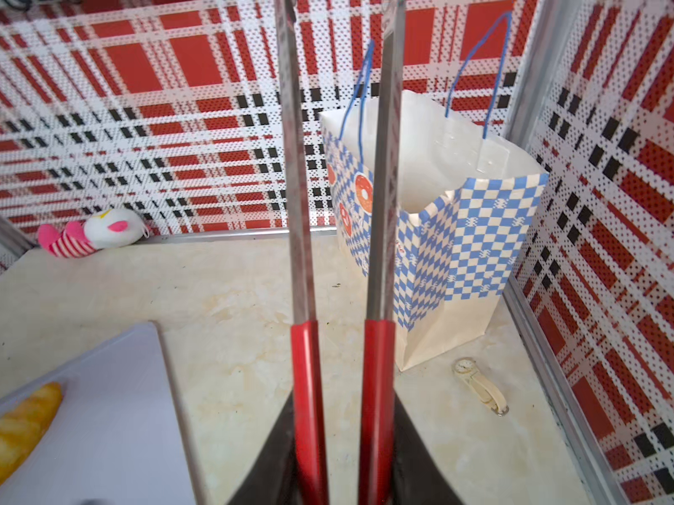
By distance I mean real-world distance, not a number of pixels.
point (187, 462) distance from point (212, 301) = 250 millimeters
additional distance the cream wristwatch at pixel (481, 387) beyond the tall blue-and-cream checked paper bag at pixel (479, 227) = 87 millimeters
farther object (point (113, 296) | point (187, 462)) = Point (113, 296)
